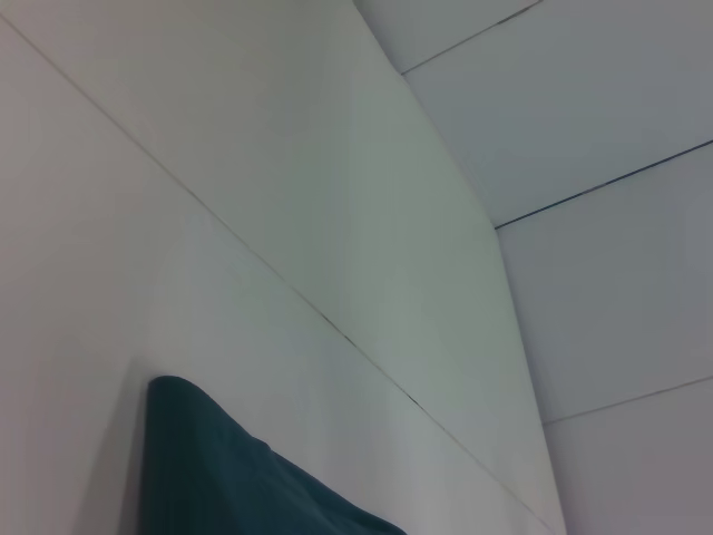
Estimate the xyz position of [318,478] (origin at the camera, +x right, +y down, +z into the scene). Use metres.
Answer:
(-0.018, 0.121, 0.398)

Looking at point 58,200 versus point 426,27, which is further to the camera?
point 426,27

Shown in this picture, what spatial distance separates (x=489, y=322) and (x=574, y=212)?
355mm

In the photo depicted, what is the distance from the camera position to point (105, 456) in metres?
0.266

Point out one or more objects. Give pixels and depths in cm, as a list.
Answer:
- shirt (224,480): 28.8 cm

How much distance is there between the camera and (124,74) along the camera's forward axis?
37.4 centimetres

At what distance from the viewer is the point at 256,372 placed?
381mm

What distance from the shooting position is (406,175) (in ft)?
2.752

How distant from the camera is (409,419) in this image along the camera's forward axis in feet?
1.829

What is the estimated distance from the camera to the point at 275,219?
18.63 inches

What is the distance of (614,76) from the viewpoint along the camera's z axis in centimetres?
101.3

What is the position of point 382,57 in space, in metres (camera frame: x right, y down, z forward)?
(0.047, -0.303, 0.962)

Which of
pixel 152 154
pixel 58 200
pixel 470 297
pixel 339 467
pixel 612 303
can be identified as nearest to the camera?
pixel 58 200

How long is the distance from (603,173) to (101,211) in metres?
1.014

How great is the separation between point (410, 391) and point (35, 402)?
378 millimetres

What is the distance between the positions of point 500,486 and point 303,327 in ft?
1.228

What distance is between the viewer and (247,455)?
31.0cm
